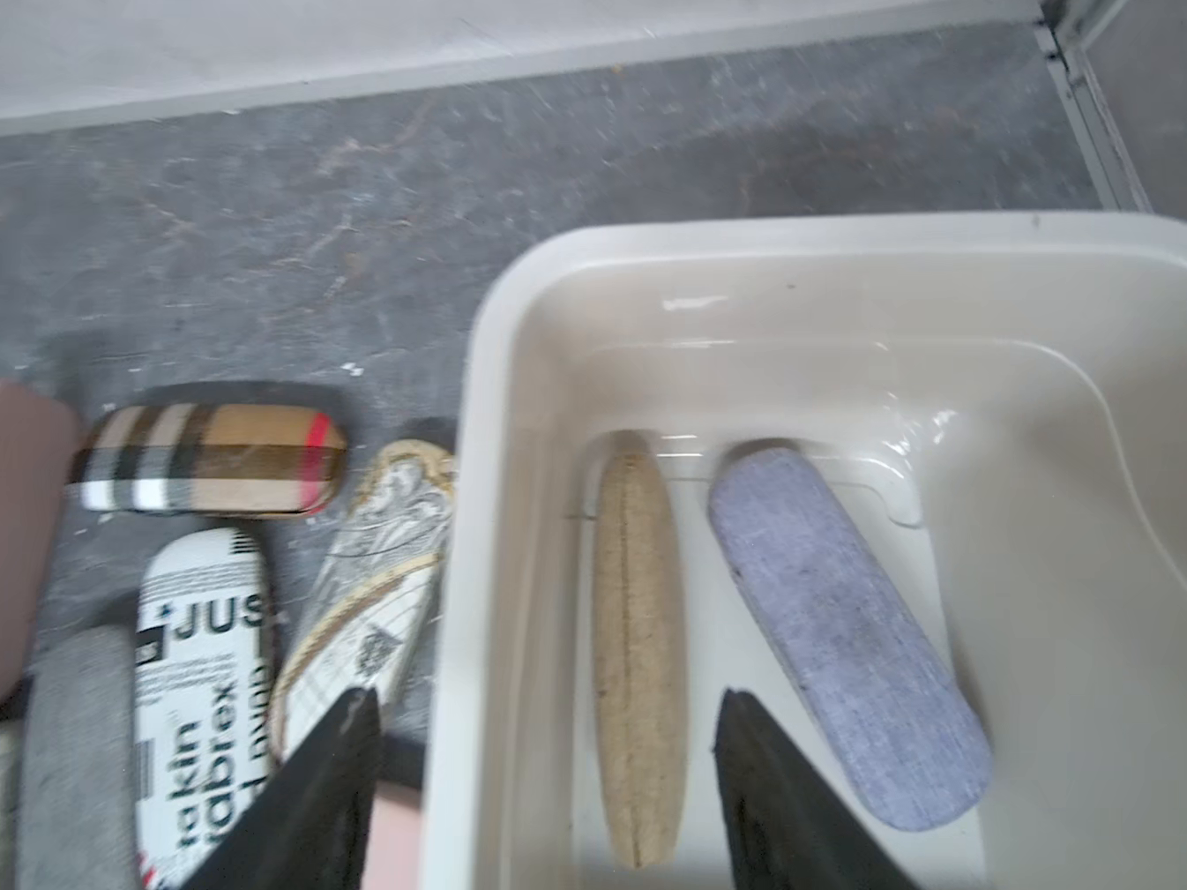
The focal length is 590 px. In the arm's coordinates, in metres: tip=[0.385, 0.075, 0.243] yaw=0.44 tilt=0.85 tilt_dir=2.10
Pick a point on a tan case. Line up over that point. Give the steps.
Tan case: pixel (638, 656)
Where the gripper would land: (595, 669)
Gap right in the image: about 0.017 m
Gap up in the image: about 0.004 m
Image right, in the arm's axes = (cos(yaw), sin(yaw)) = (cos(0.44), sin(0.44)) = (0.905, 0.426)
Image up, in the arm's axes = (-sin(yaw), cos(yaw)) = (-0.426, 0.905)
Move = gap right * image right + gap up * image up = 0.017 * (0.905, 0.426) + 0.004 * (-0.426, 0.905) = (0.014, 0.011) m
New position = tip + move = (0.385, 0.075) + (0.014, 0.011) = (0.399, 0.086) m
Length of the move = sqrt(0.014^2 + 0.011^2) = 0.018 m
Lined up before moving (within 0.02 m)? 0.018 < 0.02, so yes
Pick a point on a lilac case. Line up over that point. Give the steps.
Lilac case: pixel (850, 644)
Where the gripper would land: (595, 669)
Gap right in the image: about 0.108 m
Gap up in the image: about 0.010 m
Image right, in the arm's axes = (cos(yaw), sin(yaw)) = (cos(0.44), sin(0.44)) = (0.905, 0.426)
Image up, in the arm's axes = (-sin(yaw), cos(yaw)) = (-0.426, 0.905)
Move = gap right * image right + gap up * image up = 0.108 * (0.905, 0.426) + 0.010 * (-0.426, 0.905) = (0.093, 0.055) m
New position = tip + move = (0.385, 0.075) + (0.093, 0.055) = (0.478, 0.130) m
Length of the move = sqrt(0.093^2 + 0.055^2) = 0.108 m
Lined up before moving (within 0.02 m)? 0.108 >= 0.02, so no
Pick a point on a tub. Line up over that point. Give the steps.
Tub: pixel (748, 234)
Where the gripper would land: (595, 669)
Gap right in the image: about 0.053 m
Gap up in the image: about 0.119 m
Image right, in the arm's axes = (cos(yaw), sin(yaw)) = (cos(0.44), sin(0.44)) = (0.905, 0.426)
Image up, in the arm's axes = (-sin(yaw), cos(yaw)) = (-0.426, 0.905)
Move = gap right * image right + gap up * image up = 0.053 * (0.905, 0.426) + 0.119 * (-0.426, 0.905) = (-0.003, 0.130) m
New position = tip + move = (0.385, 0.075) + (-0.003, 0.130) = (0.382, 0.205) m
Length of the move = sqrt((-0.003)^2 + 0.130^2) = 0.130 m
Lined up before moving (within 0.02 m)? 0.130 >= 0.02, so no
